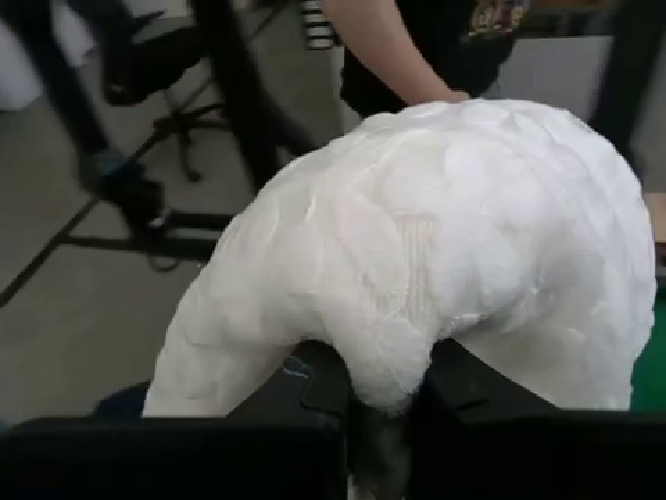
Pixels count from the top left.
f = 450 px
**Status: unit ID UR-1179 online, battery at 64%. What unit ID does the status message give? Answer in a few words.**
Unit ID UR-1179

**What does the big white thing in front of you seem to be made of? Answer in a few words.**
Soft, fluffy fabric

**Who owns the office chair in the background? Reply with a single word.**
Unknown

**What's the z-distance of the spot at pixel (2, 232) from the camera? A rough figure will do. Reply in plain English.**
Close to 242cm.

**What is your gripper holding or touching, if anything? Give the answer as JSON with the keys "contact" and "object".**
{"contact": true, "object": "white fluffy fabric item"}

